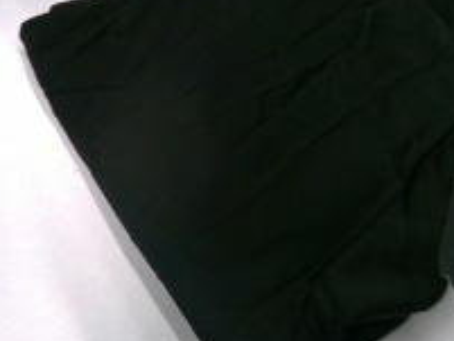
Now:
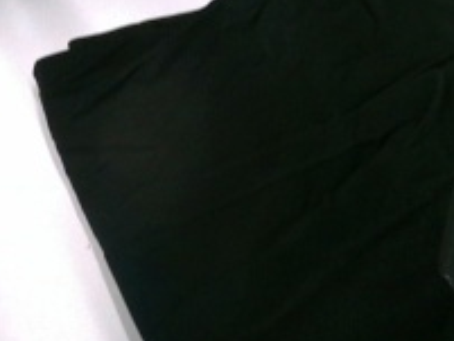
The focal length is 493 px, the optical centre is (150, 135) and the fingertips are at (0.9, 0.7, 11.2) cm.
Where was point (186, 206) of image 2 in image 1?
[159, 127]
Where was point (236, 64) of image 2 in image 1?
[197, 15]
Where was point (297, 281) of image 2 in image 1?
[255, 174]
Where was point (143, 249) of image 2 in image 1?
[124, 163]
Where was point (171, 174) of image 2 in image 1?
[145, 104]
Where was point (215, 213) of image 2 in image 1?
[185, 131]
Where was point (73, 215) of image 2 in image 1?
[61, 147]
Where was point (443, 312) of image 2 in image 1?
[375, 184]
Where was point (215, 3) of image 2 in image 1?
out of view
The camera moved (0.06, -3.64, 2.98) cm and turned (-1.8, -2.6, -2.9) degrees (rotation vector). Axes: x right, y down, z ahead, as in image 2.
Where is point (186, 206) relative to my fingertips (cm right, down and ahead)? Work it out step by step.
In image 1: (159, 127)
Lens distortion: small
With the camera's turn undone = (159, 127) rotated by (1.8, 2.6, 2.9) degrees = (182, 113)
Parallax in y = 113 - 206 = -93 px
Pixels from centre = 113 - 135 = -22 px
Depth = (focal length · move down - pixels from centre · move ahead) / parallax = (493 · (-3.64) - (-22) · 2.98) / (-93) = (-1794.52 - (-65.56)) / (-93) = -1728.96 / (-93) = 18.6 cm
Right of the camera = (x - centre x) · depth / focal length = (186 - 150) · 18.6 / 493 = 1.4 cm
Down from the camera = (y - centre y) · depth / focal length = (206 - 135) · 18.6 / 493 = 2.7 cm
Offset = (right, down, depth) - fingertips = (1.4, 2.7, 18.6) - (0.9, 0.7, 11.2) = (0.5, 2.0, 7.4) cm
Is that point where the fingertips would close? no
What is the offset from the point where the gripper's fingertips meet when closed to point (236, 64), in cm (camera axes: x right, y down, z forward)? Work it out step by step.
In image 1: (197, 15)
Lens distortion: small
With the camera's turn undone = (197, 15) rotated by (1.8, 2.6, 2.9) degrees = (227, 1)
Parallax in y = 1 - 64 = -63 px
Pixels from centre = 1 - 135 = -134 px
Depth = (focal length · move down - pixels from centre · move ahead) / parallax = (493 · (-3.64) - (-134) · 2.98) / (-63) = (-1794.52 - (-399.32)) / (-63) = -1395.2 / (-63) = 22.1 cm
Right of the camera = (x - centre x) · depth / focal length = (236 - 150) · 22.1 / 493 = 3.9 cm
Down from the camera = (y - centre y) · depth / focal length = (64 - 135) · 22.1 / 493 = -3.2 cm
Offset = (right, down, depth) - fingertips = (3.9, -3.2, 22.1) - (0.9, 0.7, 11.2) = (3.0, -3.9, 10.9) cm
Is that point where the fingertips would close? no
